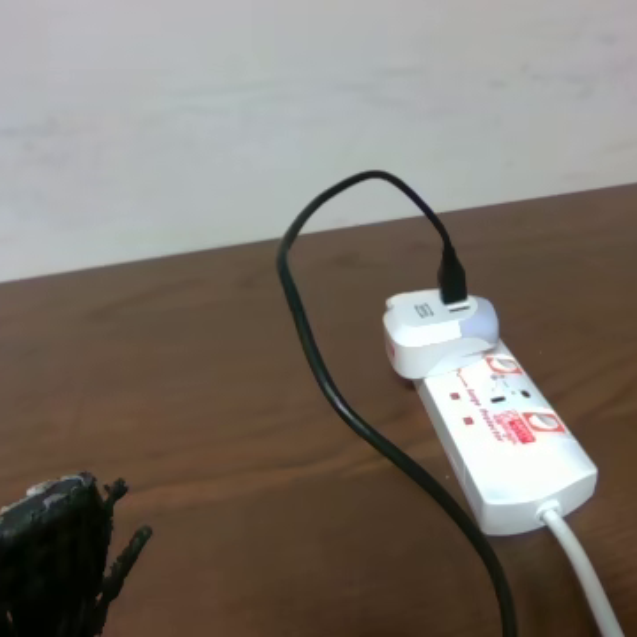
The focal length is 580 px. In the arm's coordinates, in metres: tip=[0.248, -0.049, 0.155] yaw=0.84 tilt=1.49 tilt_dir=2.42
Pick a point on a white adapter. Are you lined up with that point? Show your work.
White adapter: pixel (429, 328)
Going straight down, the gripper lands: below the picture
Error right in the picture ~ 0.018 m
Error up in the picture ~ 0.228 m
Picture right, in the arm's axes = (cos(yaw), sin(yaw)) = (cos(0.84), sin(0.84)) = (0.667, 0.745)
Picture up, in the arm's axes = (-sin(yaw), cos(yaw)) = (-0.745, 0.667)
Move = error right * picture right + error up * picture up = 0.018 * (0.667, 0.745) + 0.228 * (-0.745, 0.667) = (-0.158, 0.165) m
Goal = tip + move = (0.248, -0.049) + (-0.158, 0.165) = (0.090, 0.116) m
Length of the move = sqrt((-0.158)**2 + 0.165**2) = 0.228 m
Lined up (within 0.02 m)? 0.228 >= 0.02, so no
